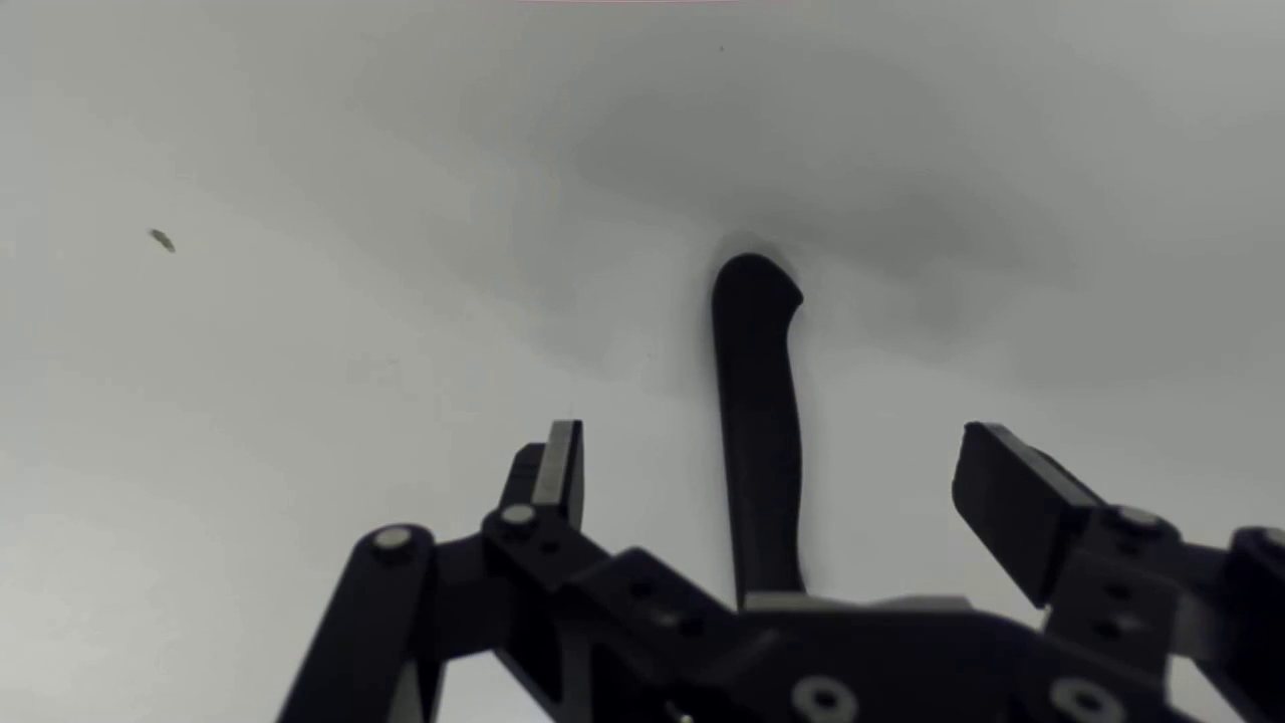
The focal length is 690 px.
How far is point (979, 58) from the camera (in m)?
0.186
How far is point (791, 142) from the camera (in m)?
0.185
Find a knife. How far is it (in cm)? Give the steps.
Pixel: (759, 422)
Endpoints: (721, 431), (799, 430)
Size in pixels = √((799 − 721)² + (431 − 430)²) = 78 px
True size ≈ 2.1 cm
Depth = focal length × true size ÷ size in pixels = 690 × 2.1 ÷ 78 = 18.6 cm
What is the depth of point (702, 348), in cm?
18.9
